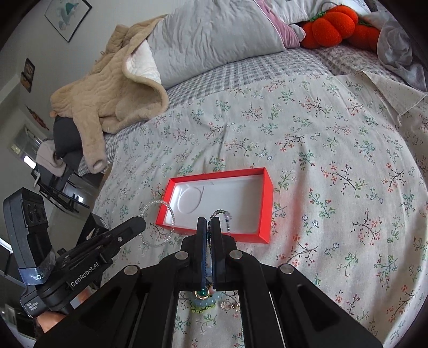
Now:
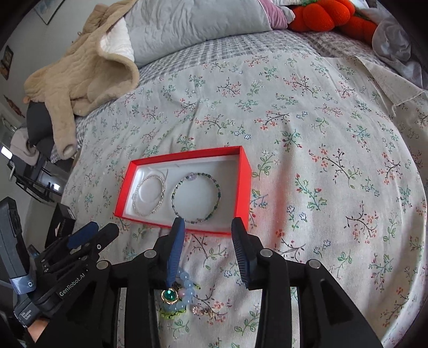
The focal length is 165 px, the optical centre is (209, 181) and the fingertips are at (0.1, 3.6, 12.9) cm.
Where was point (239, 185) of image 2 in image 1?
[263, 200]
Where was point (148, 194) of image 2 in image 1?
[185, 206]
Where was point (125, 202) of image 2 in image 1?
[165, 215]
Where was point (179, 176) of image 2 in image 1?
[213, 192]
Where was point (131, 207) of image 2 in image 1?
[170, 218]
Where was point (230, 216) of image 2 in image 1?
[256, 224]
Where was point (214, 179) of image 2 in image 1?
[243, 194]
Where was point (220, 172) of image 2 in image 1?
[247, 189]
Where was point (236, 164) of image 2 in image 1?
[261, 182]
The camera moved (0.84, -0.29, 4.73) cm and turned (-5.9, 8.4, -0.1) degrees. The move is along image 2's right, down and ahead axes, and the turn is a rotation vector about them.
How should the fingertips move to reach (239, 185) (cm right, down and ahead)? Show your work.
Match in image 1: (263, 200)
Lens distortion: small
Corrected for the turn = (263, 200) rotated by (5.9, -8.4, 0.1) degrees = (237, 183)
Shift in x = 237 - 239 = -2 px, too small to triangulate
Depth ~ 15.3 cm
Right of the camera = (x - centre x) * depth / focal length = (239 - 209) * 15.3 / 165 = 2.8 cm
Down from the camera = (y - centre y) * depth / focal length = (185 - 181) * 15.3 / 165 = 0.4 cm
Offset = (right, down, depth) - fingertips = (2.8, 0.4, 15.3) - (0.1, 3.6, 12.9) = (2.7, -3.2, 2.4) cm
Would the fingertips close on that exact spot? no
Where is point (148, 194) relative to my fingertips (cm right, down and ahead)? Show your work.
Match in image 1: (185, 206)
Lens distortion: too large to triangulate
Depth ~ 23.2 cm
Right of the camera ~ -8.9 cm
Down from the camera ~ 2.0 cm
Offset = (right, down, depth) - fingertips = (-8.9, 2.0, 23.2) - (0.1, 3.6, 12.9) = (-9.0, -1.6, 10.3) cm
Would the fingertips close on that exact spot? no
